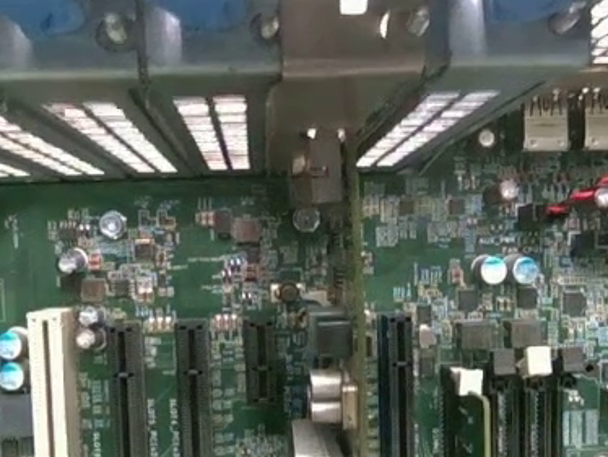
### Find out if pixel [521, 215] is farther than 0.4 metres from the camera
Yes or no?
no

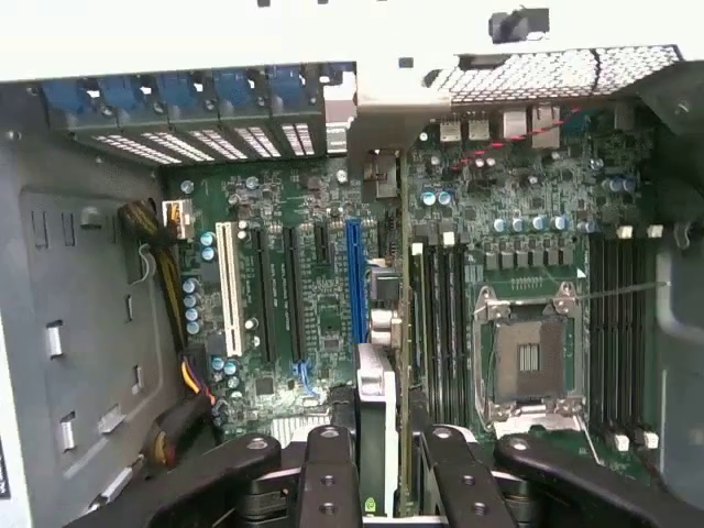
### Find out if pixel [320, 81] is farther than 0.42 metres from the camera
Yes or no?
no

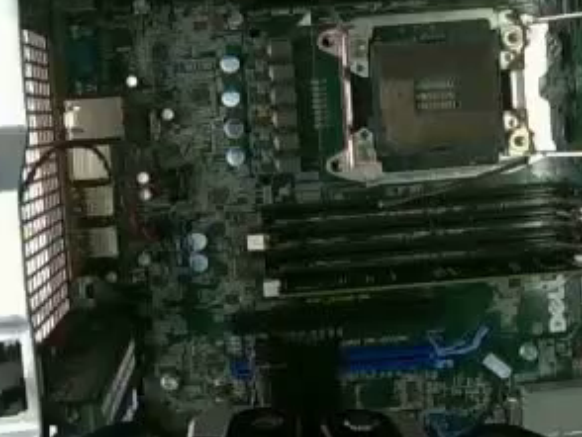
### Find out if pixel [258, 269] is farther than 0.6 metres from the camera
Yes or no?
no

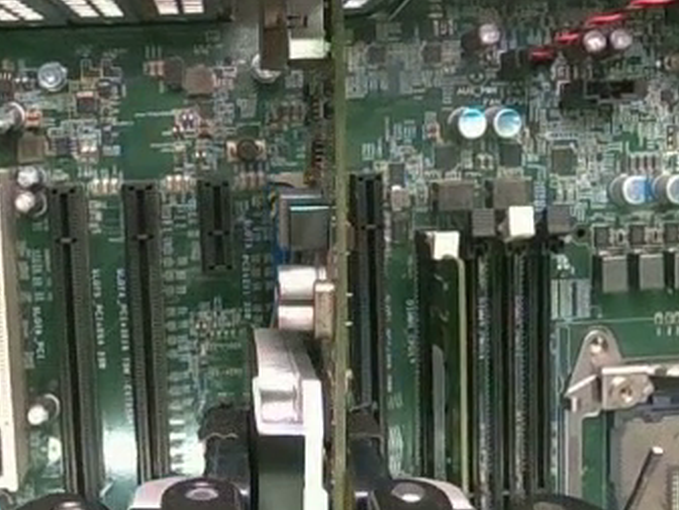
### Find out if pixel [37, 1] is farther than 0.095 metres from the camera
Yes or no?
yes

